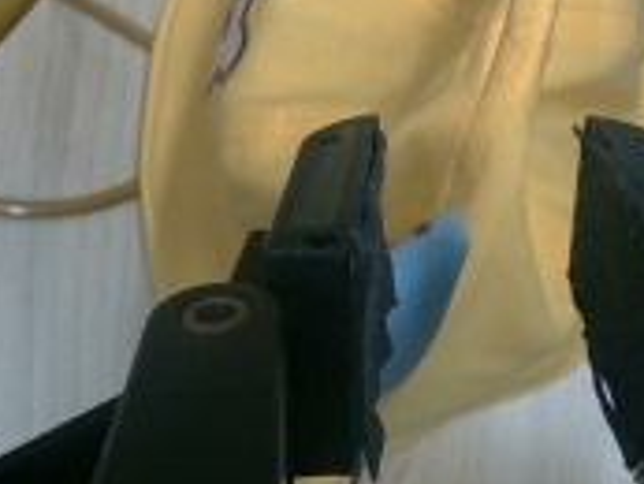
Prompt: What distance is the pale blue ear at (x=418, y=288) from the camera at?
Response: Around 124 mm.

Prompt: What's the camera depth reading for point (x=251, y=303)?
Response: Around 77 mm.

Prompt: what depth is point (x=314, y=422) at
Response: Around 85 mm.

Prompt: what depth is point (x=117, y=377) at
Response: Around 282 mm.

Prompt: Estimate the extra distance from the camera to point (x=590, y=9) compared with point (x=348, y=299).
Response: Around 101 mm.

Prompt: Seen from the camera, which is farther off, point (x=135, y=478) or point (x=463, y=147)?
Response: Point (x=463, y=147).

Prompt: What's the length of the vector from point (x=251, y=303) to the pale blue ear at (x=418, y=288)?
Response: Around 52 mm.

